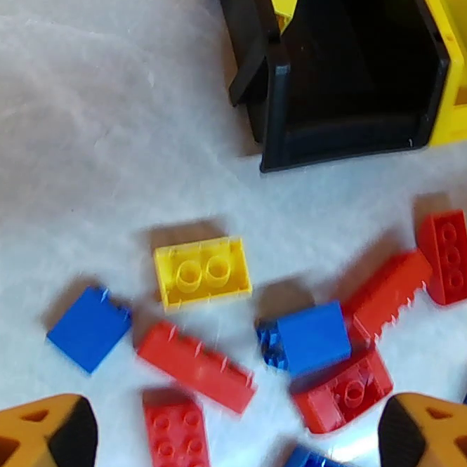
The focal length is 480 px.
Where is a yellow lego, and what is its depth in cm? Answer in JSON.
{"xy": [201, 270], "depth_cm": 25.1}
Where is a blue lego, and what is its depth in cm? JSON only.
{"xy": [92, 327], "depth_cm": 23.3}
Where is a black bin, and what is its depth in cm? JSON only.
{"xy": [351, 80], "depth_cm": 32.6}
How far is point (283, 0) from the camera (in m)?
0.29
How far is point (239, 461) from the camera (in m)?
0.24
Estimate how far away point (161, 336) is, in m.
0.23
